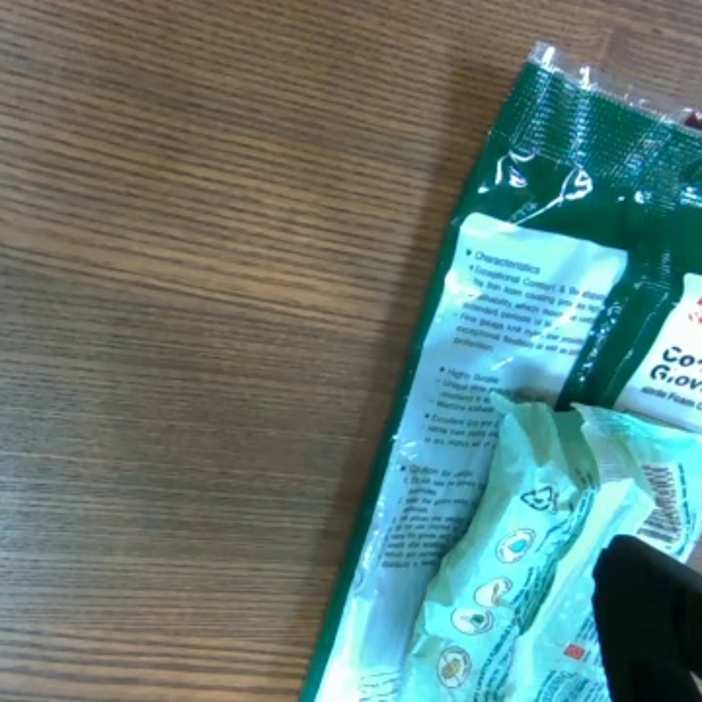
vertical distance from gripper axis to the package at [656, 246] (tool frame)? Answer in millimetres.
Up 19mm.
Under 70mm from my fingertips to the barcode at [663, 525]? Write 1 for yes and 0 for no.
0
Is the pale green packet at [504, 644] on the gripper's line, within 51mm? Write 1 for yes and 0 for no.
0
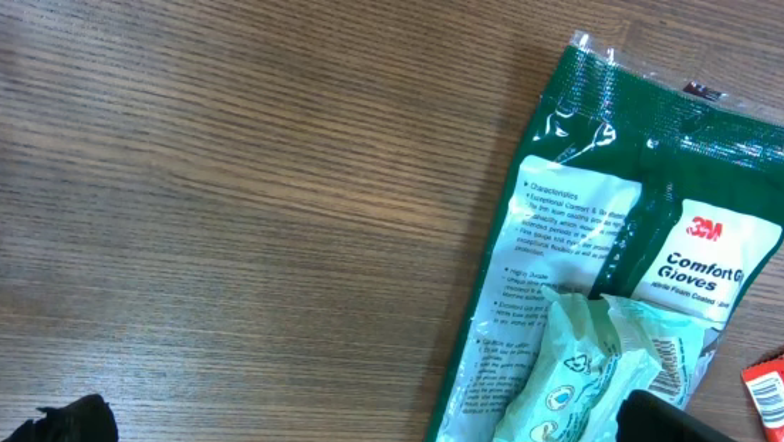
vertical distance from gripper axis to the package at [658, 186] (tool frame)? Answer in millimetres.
Up 16mm.
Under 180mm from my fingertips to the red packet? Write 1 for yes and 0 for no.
0
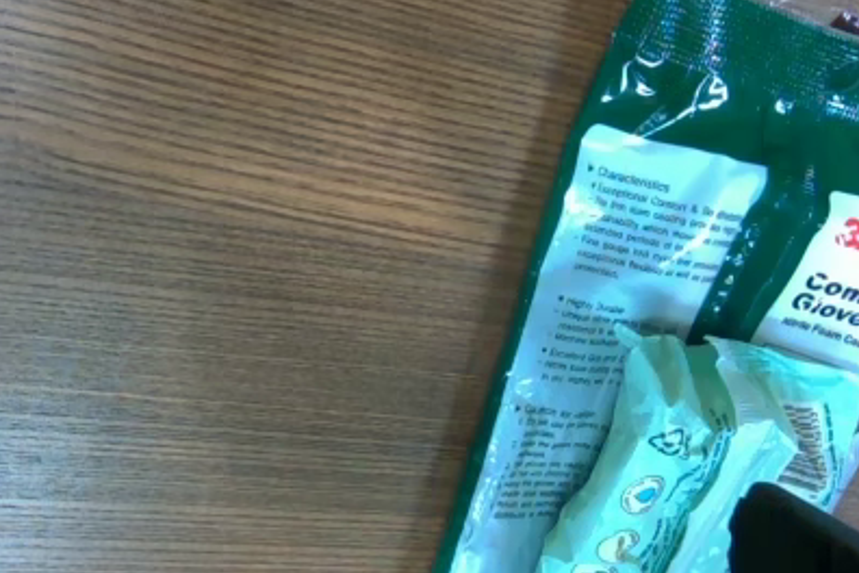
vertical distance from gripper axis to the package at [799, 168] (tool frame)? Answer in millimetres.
Up 17mm.
